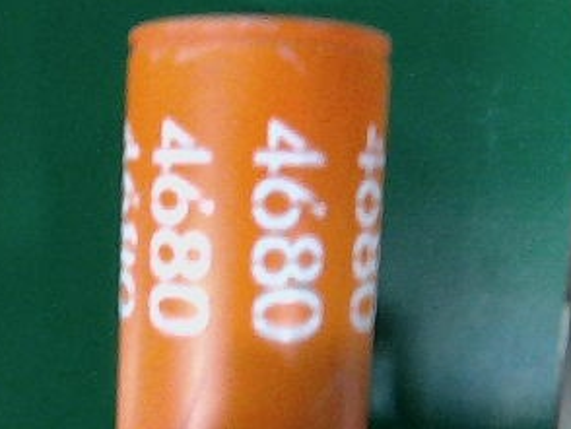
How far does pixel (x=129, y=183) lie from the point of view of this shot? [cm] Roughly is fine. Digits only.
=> 15
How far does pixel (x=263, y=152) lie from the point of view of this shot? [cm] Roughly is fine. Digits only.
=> 14
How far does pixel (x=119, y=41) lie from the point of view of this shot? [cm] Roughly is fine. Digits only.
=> 18
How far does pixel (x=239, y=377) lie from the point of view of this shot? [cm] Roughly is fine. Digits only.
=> 14
